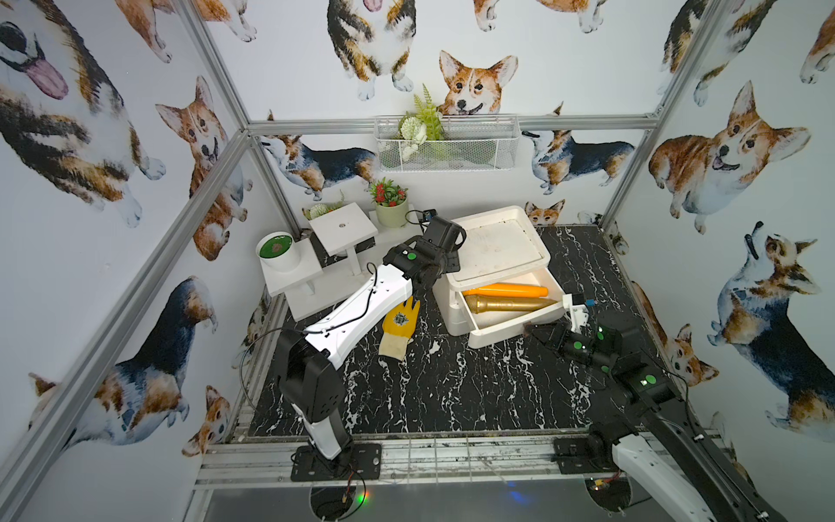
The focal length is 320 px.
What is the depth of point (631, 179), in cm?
108.6
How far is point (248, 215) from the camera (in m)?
0.951
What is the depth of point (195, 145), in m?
0.752
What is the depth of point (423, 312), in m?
1.014
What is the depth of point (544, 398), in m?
0.847
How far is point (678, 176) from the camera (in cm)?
91.4
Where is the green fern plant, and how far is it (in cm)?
(425, 123), 82.5 cm
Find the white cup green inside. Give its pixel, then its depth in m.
(279, 250), 0.869 m
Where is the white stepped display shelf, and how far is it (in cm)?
(304, 287), 100.5 cm
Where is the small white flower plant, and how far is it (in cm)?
(317, 210), 106.9 cm
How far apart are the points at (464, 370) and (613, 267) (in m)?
0.645
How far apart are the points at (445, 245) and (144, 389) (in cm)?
62.3
